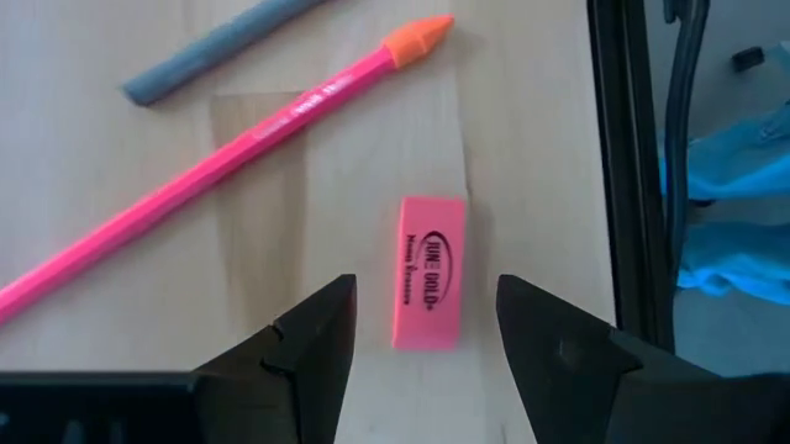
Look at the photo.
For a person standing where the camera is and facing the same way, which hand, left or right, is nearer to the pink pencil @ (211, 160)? Left.
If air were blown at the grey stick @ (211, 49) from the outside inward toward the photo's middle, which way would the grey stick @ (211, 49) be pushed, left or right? Right.
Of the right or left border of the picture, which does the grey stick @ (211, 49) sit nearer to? Left.
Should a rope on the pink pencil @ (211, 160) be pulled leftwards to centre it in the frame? No.
